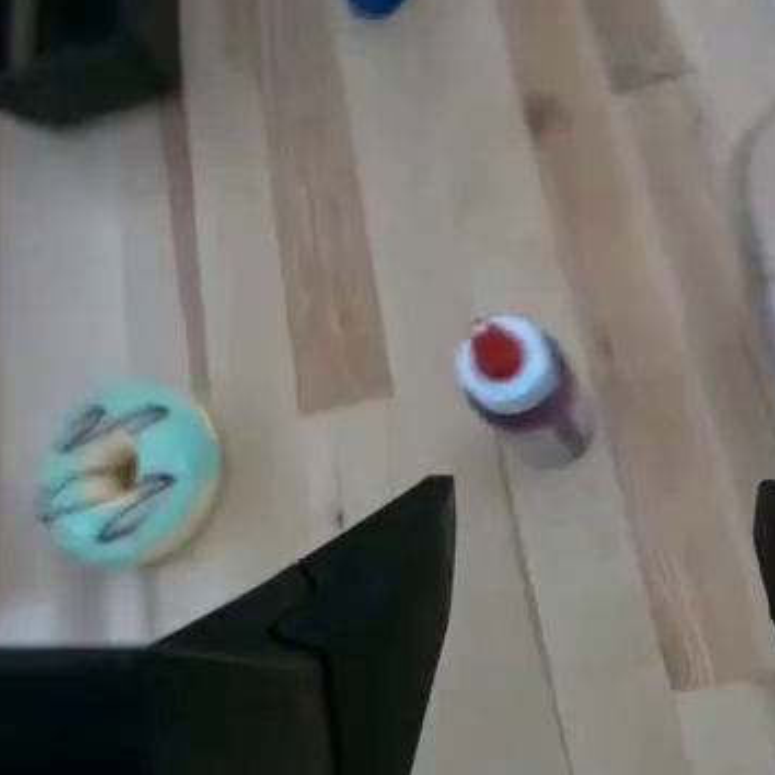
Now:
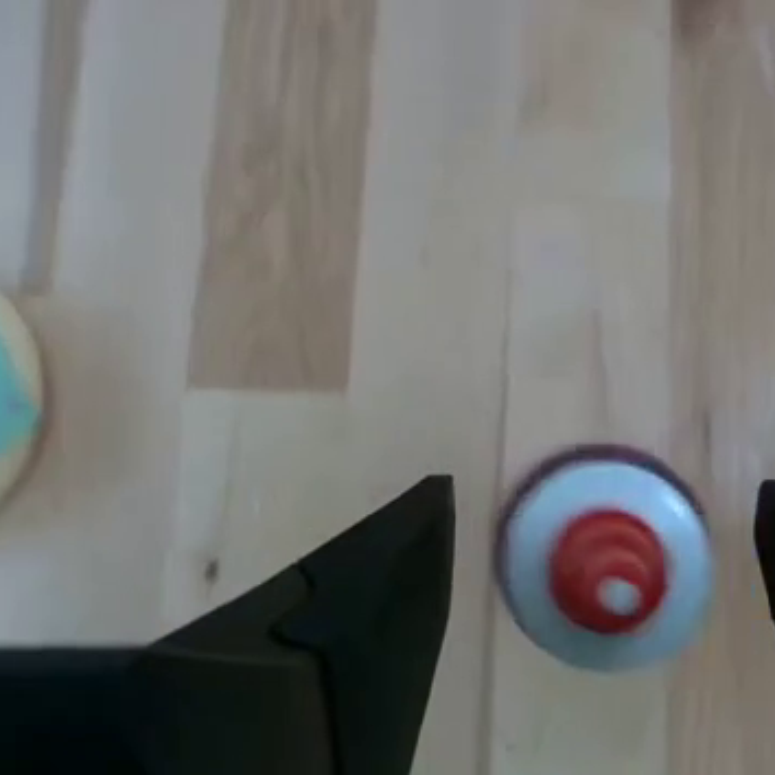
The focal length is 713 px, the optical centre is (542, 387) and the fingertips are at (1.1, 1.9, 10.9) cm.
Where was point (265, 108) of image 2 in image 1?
[308, 249]
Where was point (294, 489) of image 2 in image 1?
[376, 458]
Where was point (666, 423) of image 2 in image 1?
[582, 353]
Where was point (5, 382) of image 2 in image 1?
[202, 434]
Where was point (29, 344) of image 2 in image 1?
[208, 415]
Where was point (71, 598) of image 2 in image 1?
[262, 553]
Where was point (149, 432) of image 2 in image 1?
[285, 448]
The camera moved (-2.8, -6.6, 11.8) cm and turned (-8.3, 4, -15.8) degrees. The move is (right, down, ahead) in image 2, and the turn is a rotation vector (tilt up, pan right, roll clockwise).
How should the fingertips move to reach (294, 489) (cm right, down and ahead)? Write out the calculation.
Same point in image 1: (376, 458)
Lens distortion: small
Without the rotation = (376, 458) rotated by (8.3, -4, 15.8) degrees = (324, 300)
Disparity in y = 300 - 489 = -189 px
Pixels from centre = 300 - 387 = -87 px
Depth = (focal length * move down - pixels from centre * move ahead) / disparity = (713 * (-6.6) - (-87) * 11.8) / (-189) = (-4705.8 - (-1026.6)) / (-189) = -3679.2 / (-189) = 19.5 cm
Right of the camera = (x - centre x) * depth / focal length = (294 - 542) * 19.5 / 713 = -6.8 cm
Down from the camera = (y - centre y) * depth / focal length = (489 - 387) * 19.5 / 713 = 2.8 cm
From the fingertips = (right, down, depth) - fingertips = (-6.8, 2.8, 19.5) - (1.1, 1.9, 10.9) = (-7.9, 0.9, 8.6) cm
Would closing now pinch that exact spot? no
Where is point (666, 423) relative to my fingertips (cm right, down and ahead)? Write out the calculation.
Same point in image 1: (582, 353)
Lens distortion: small
Without the rotation = (582, 353) rotated by (8.3, -4, 15.8) degrees = (555, 255)
Disparity in y = 255 - 423 = -168 px
Pixels from centre = 255 - 387 = -132 px
Depth = (focal length * move down - pixels from centre * move ahead) / disparity = (713 * (-6.6) - (-132) * 11.8) / (-168) = (-4705.8 - (-1557.6)) / (-168) = -3148.2 / (-168) = 18.7 cm
Right of the camera = (x - centre x) * depth / focal length = (666 - 542) * 18.7 / 713 = 3.3 cm
Down from the camera = (y - centre y) * depth / focal length = (423 - 387) * 18.7 / 713 = 0.9 cm
From the fingertips = (right, down, depth) - fingertips = (3.3, 0.9, 18.7) - (1.1, 1.9, 10.9) = (2.2, -1.0, 7.8) cm
Would closing now pinch that exact spot? no
